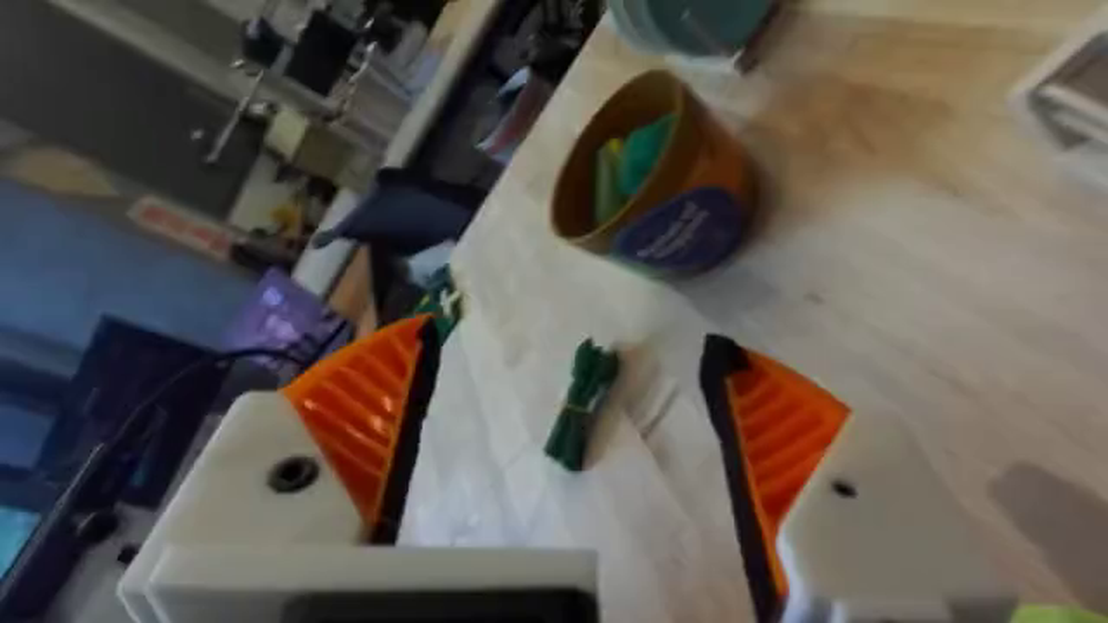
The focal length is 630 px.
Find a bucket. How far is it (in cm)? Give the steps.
Location: (670, 234)
Endpoints: (621, 262), (701, 103)
Apparent size = sqrt((701 - 621)^2 + (262 - 103)^2) = 178 px
Physical size ≈ 11.8 cm
Depth = focal length * physical size / apparent size = 630 * 11.8 / 178 = 41.8 cm
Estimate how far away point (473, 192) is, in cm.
146.2
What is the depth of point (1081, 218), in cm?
28.1
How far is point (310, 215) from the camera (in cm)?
432.7
